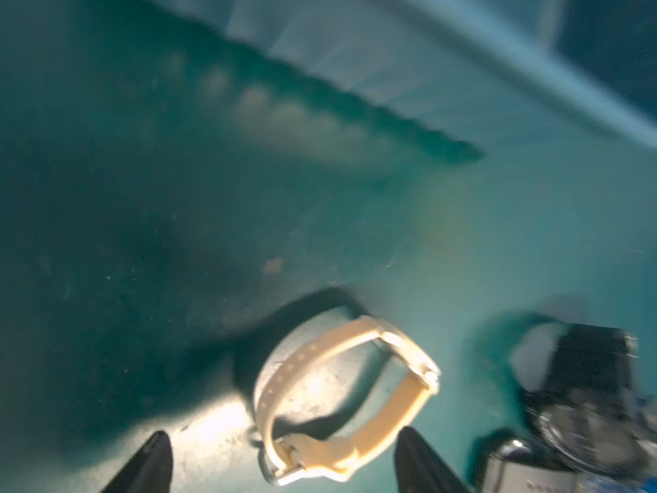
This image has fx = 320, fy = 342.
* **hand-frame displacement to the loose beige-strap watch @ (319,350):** Right by 1.3 cm; up by 0.1 cm; forward by 2.9 cm.
